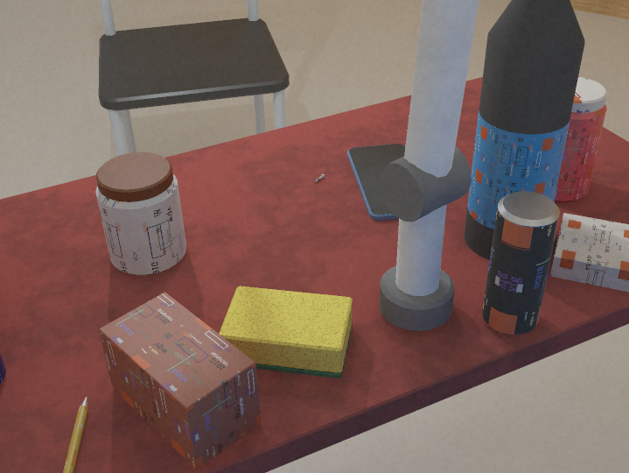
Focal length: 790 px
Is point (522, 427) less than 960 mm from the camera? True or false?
False.

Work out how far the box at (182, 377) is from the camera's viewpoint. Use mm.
Around 617 mm.

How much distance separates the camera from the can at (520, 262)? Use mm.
Around 701 mm.

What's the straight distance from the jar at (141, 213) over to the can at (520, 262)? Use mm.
Around 367 mm.

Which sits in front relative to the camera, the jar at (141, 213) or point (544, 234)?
Point (544, 234).

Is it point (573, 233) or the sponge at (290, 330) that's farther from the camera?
Point (573, 233).

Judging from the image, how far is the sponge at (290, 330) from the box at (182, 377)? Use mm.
Around 129 mm.

